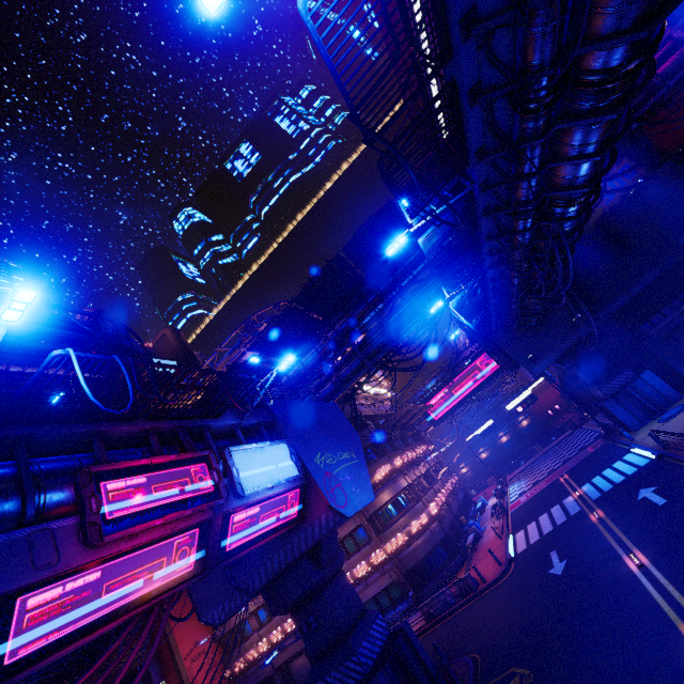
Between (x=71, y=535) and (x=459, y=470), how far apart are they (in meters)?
72.8

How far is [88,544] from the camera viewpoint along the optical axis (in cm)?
661

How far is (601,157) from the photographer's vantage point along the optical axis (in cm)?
934

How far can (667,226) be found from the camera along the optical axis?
26.7m

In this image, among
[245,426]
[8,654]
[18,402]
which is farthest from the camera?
[245,426]

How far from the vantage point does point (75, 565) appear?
640cm

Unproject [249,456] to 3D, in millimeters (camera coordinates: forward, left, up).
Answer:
(11625, 3142, -3905)

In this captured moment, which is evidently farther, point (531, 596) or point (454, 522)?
point (454, 522)

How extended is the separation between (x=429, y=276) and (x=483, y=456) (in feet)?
186

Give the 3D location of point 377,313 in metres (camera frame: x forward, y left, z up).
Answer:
(23.83, -2.49, 1.97)

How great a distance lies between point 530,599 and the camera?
16.1m

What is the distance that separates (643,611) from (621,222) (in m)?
29.0

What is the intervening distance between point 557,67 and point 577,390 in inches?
1833

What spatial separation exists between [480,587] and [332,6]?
1057 inches

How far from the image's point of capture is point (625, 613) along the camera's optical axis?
36.8 feet

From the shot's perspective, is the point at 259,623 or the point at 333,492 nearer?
the point at 333,492

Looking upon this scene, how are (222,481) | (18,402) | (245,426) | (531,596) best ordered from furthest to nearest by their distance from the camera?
(531,596), (245,426), (222,481), (18,402)

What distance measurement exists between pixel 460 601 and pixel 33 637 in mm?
22607

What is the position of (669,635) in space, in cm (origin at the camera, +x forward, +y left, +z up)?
(945, -905, -810)

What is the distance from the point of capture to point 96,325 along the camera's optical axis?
59.8ft

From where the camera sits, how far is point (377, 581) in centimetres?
2716

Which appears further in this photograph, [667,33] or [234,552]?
[667,33]

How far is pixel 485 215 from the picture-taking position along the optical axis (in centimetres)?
1190
